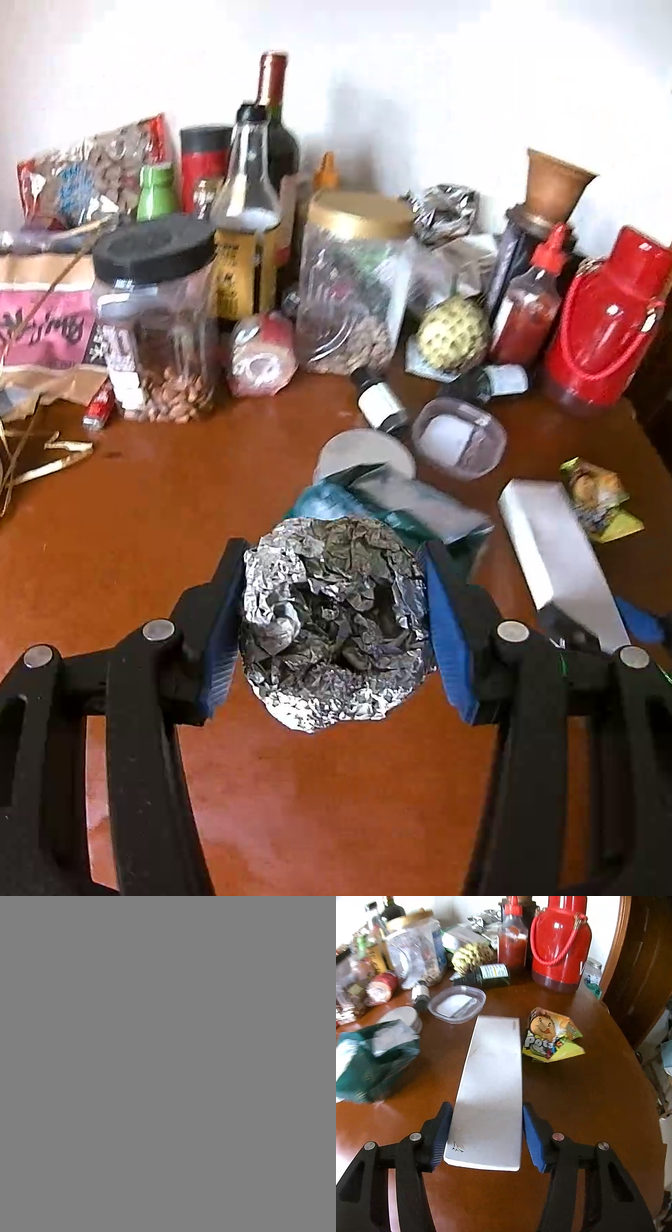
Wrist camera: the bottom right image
How far from the camera would you say the yellow snack wrapper at pixel (551, 1038) is?
(A) 0.084 meters
(B) 0.170 meters
Answer:
B
What depth does the camera see the spot at (369, 1077) at?
(A) 0.353 meters
(B) 0.052 meters
(C) 0.099 meters
(D) 0.187 meters
Answer:
C
Measured from the camera, is the long white flat box at pixel (492, 1093) farther than the red thermos jug at pixel (560, 945)?
(A) Yes
(B) No
Answer:
B
Could you estimate how much farther the spot at (360, 1001) is from the camera than the spot at (461, 1088)?
(A) 0.079 meters
(B) 0.146 meters
Answer:
A
Which is at a greater distance from the camera, the spot at (395, 1148) or the spot at (484, 1125)?
(A) the spot at (395, 1148)
(B) the spot at (484, 1125)
Answer:
B
Tell me: the spot at (486, 973) or the spot at (572, 1115), which is nearer the camera?
(A) the spot at (486, 973)
(B) the spot at (572, 1115)
Answer:
B
how far away is the yellow snack wrapper at pixel (551, 1038) from the red thermos jug at pixel (560, 945)
(A) 0.328 meters
(B) 0.167 meters
(C) 0.642 meters
Answer:
B
